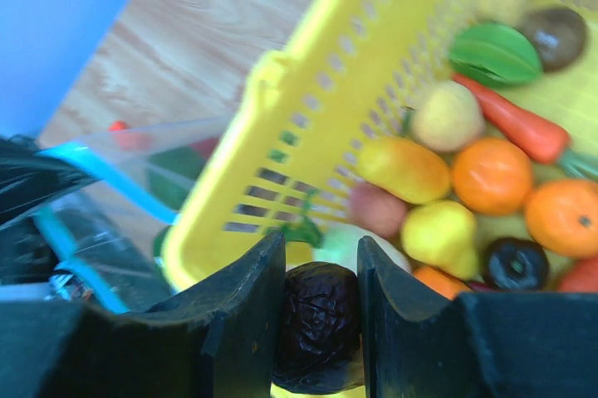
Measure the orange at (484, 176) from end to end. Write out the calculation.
True span ≈ 7.5 cm
Edges: (452, 176), (533, 176)
Apparent span = 533 − 452 = 81 px
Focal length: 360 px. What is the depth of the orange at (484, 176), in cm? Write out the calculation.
Depth = focal length × true span / apparent span = 360 × 7.5 / 81 = 33.3 cm
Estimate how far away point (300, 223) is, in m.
0.320
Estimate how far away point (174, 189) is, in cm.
30.8
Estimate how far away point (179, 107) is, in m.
0.555
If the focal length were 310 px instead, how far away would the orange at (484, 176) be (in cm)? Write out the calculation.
Depth = focal length × true span / apparent span = 310 × 7.5 / 81 = 28.7 cm
